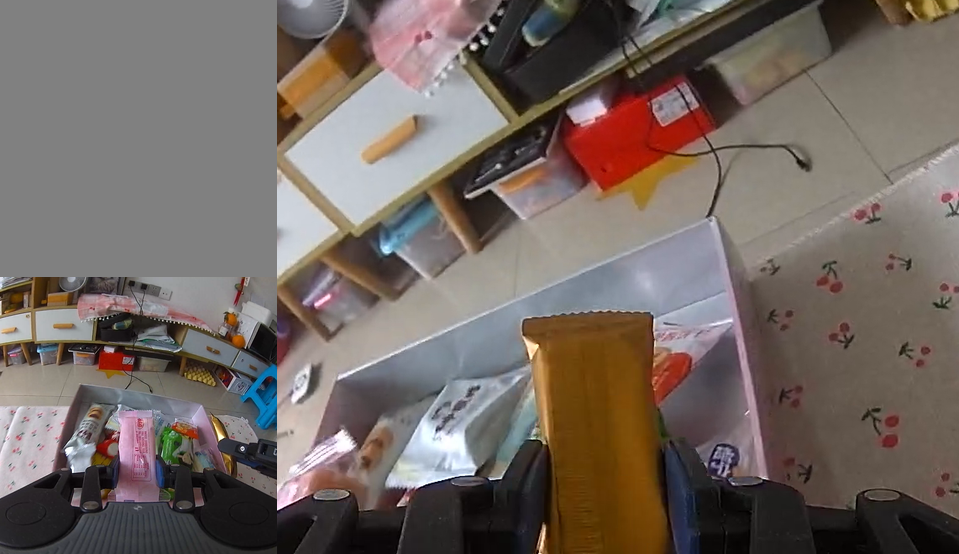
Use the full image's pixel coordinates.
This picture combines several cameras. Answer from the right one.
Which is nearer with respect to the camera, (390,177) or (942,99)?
(942,99)

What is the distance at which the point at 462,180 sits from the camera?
109.8 cm

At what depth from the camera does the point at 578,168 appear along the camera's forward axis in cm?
109.0

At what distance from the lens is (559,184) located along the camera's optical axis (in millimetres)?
1077

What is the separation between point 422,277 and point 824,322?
3.442 feet

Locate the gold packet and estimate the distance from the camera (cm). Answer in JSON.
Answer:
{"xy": [599, 447], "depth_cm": 11.8}

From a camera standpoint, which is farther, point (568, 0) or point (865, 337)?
point (568, 0)

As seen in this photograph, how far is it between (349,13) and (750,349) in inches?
39.45

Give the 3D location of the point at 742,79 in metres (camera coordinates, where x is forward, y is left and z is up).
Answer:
(0.967, -0.201, 0.320)

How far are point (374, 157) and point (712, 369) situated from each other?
2.863 feet

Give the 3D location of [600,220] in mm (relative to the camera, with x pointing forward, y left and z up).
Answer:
(1007, 28, 91)

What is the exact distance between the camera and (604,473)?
0.116 metres

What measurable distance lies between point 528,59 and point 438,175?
26.4 cm

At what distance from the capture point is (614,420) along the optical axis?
4.70 inches

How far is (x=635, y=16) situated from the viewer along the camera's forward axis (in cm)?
87.7

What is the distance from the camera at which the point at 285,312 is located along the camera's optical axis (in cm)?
126.5

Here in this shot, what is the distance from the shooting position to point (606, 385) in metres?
0.122

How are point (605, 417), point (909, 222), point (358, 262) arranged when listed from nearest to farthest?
1. point (605, 417)
2. point (909, 222)
3. point (358, 262)
